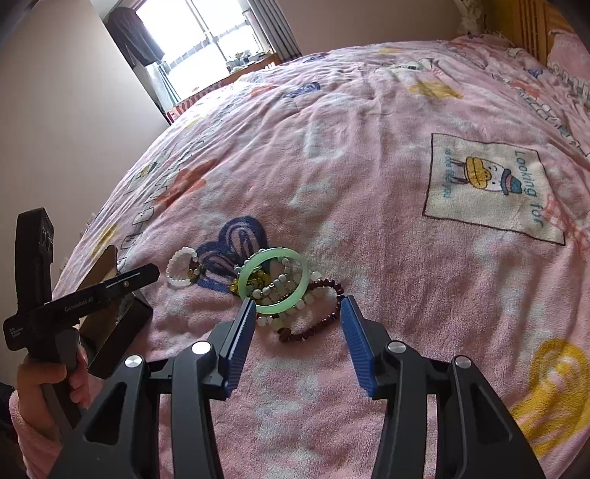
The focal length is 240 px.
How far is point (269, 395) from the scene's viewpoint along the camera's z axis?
167mm

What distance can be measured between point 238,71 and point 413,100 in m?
1.815

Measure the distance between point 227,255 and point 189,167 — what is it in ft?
1.053

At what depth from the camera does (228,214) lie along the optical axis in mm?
322

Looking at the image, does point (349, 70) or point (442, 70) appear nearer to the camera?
point (442, 70)

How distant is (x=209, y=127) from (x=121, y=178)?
1.351 meters

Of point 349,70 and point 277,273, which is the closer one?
point 277,273

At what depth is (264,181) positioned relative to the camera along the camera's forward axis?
336 millimetres

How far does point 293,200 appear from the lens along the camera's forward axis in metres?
0.289

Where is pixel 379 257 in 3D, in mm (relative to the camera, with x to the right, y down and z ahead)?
(76, 16, 203)

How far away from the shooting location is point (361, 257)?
212 millimetres

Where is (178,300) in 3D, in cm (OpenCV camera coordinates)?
(-14.6, 7.6, 26.3)

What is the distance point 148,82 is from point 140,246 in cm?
293.3

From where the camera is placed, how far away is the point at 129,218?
470 millimetres

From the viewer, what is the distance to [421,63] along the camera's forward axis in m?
0.502

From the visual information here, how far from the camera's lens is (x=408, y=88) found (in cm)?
39.4

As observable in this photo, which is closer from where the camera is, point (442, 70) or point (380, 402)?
point (380, 402)

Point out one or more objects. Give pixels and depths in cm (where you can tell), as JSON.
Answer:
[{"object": "dark red bracelet", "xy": [322, 284]}, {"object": "pink quilt", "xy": [368, 163], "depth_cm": 27.7}, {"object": "green bangle", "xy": [281, 252]}, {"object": "box", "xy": [117, 324]}]
